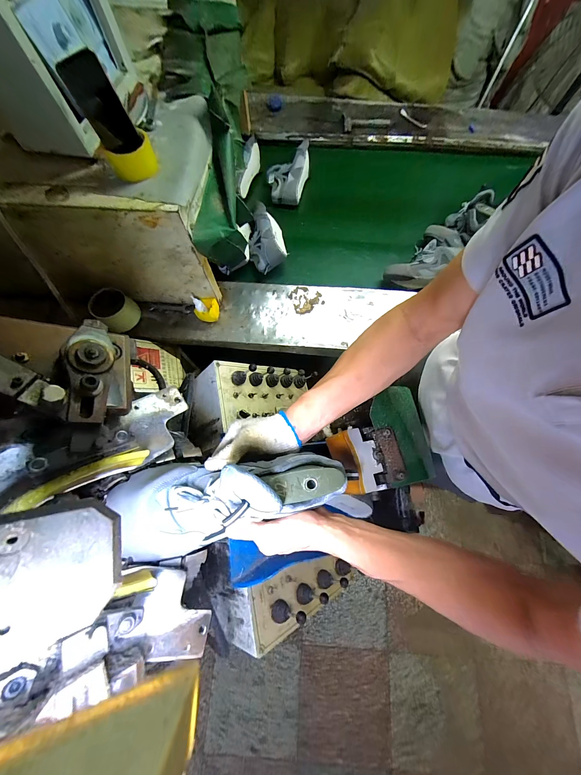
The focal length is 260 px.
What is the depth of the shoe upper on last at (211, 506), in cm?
31.6
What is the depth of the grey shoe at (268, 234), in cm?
96.0
